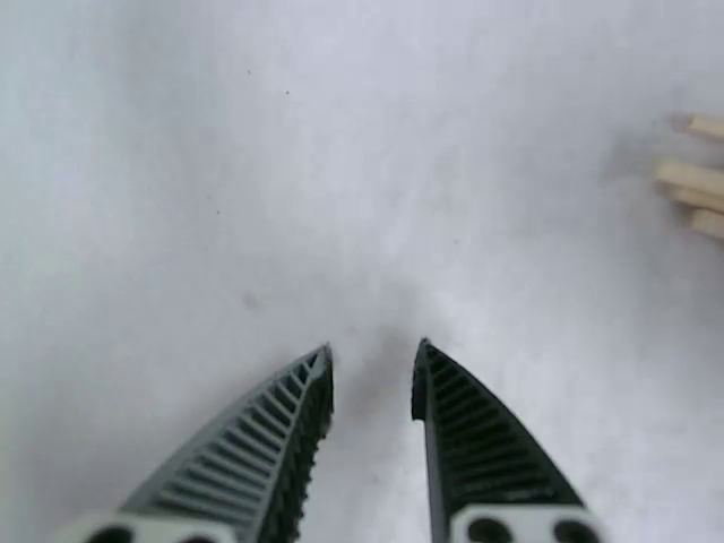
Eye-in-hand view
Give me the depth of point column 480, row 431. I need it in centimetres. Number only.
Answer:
9.8
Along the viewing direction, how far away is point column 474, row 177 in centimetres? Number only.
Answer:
14.8
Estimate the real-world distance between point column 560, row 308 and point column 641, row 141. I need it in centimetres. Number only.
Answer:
5.0
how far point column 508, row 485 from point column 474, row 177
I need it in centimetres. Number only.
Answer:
8.9
